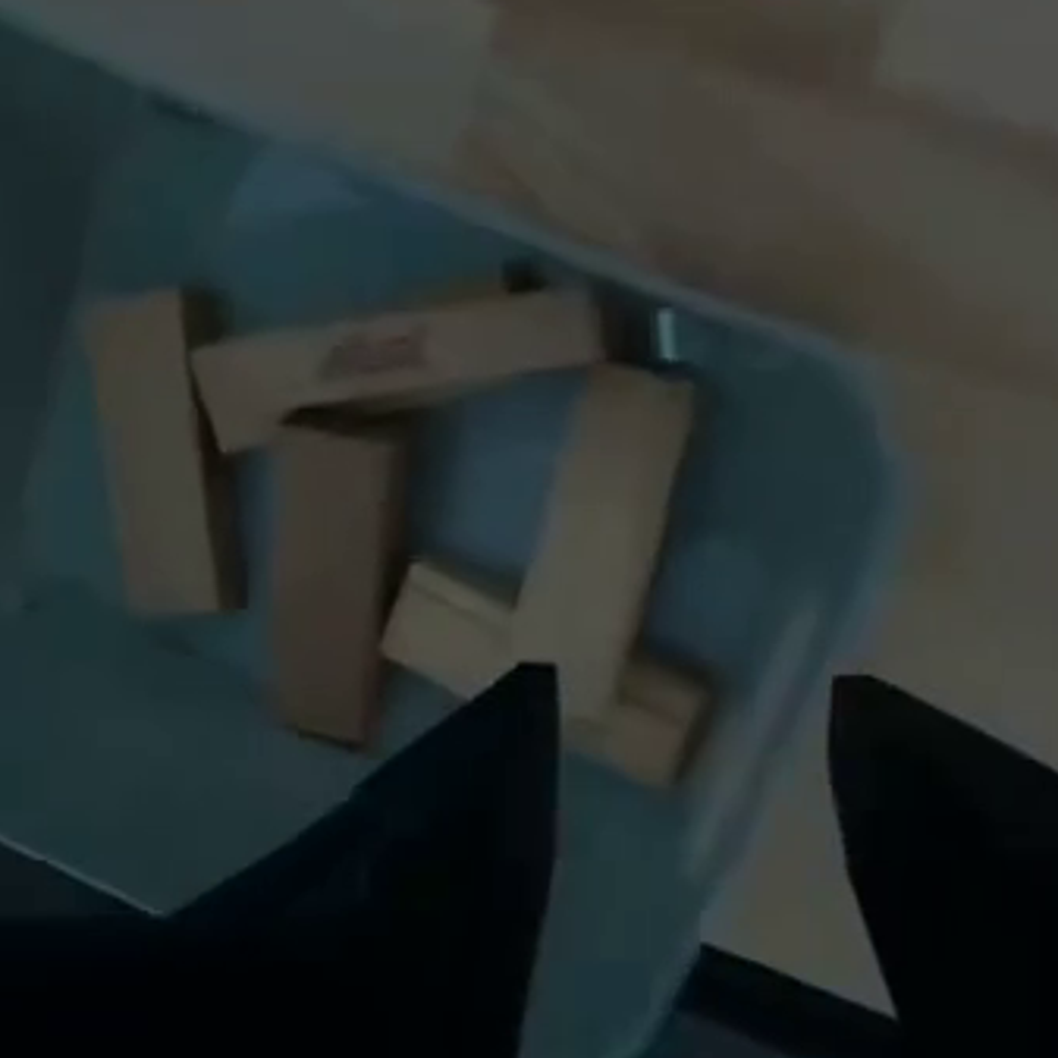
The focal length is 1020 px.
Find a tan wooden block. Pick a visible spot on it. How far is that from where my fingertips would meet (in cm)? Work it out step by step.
Where the fingertips would meet: at (708, 700), depth ≈ 10.9 cm
Tan wooden block: at (164, 469), depth ≈ 23.6 cm
Forward = object depth - fingertip depth = 23.6 - 10.9 = 12.7 cm
Right of the fingertips ≈ -11.4 cm
Down from the fingertips ≈ -3.2 cm
Distance = √(forward² + right² + down²) = √(12.7² + (-11.4)² + (-3.2)²) = 17.4 cm
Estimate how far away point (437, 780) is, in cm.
7.6
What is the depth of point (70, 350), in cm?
24.7
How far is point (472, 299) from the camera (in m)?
0.20
